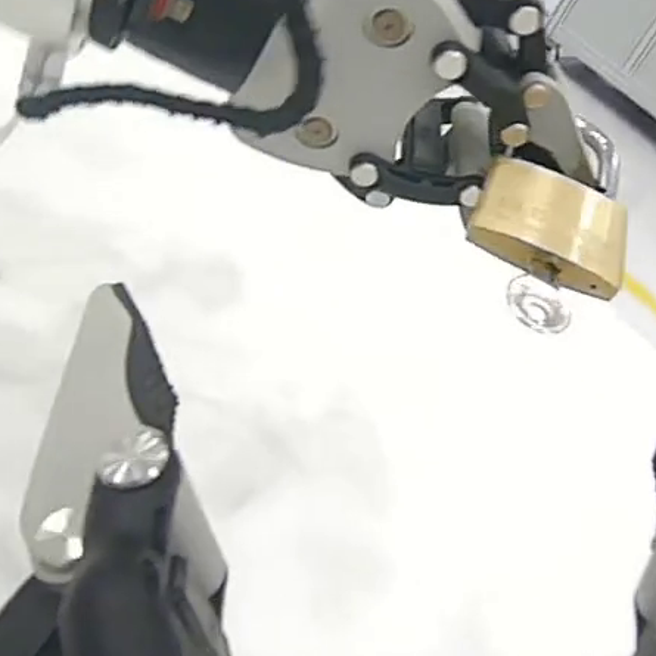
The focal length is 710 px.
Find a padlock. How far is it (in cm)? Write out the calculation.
Location: (553, 229)
Edges: (479, 194), (624, 260)
Apparent size = sqrt((624 - 479)^2 + (260 - 194)^2) = 159 px
Real size ≈ 4.5 cm
Distance from the camera = focal length * real size / apparent size = 710 * 4.5 / 159 = 20.1 cm
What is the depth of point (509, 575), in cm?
30.8
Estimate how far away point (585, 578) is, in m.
0.324
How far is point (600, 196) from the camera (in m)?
0.205
